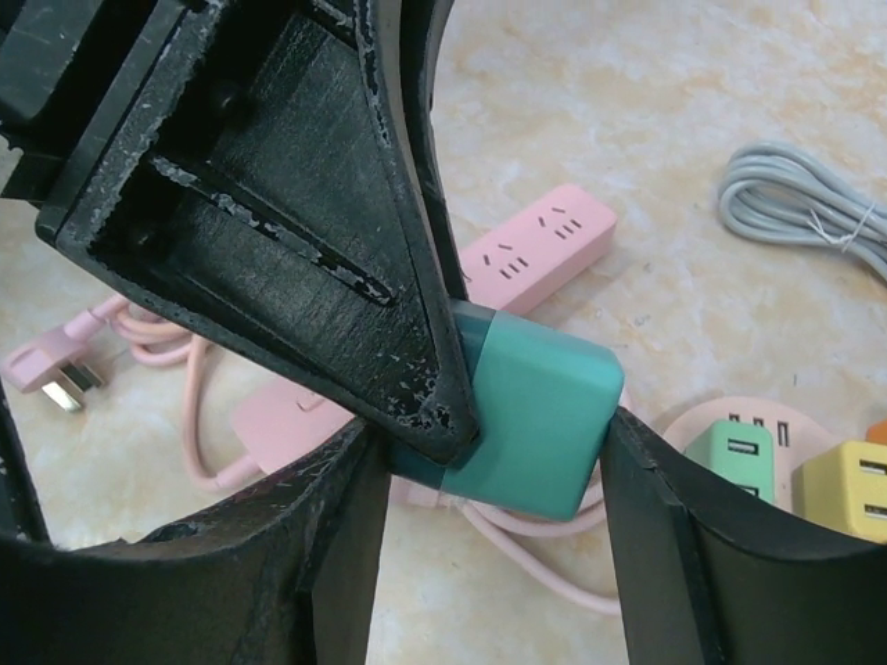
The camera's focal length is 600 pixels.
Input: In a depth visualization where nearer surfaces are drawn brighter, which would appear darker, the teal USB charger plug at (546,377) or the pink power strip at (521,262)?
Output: the pink power strip
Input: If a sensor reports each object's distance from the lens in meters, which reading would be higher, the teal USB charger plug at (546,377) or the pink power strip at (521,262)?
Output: the pink power strip
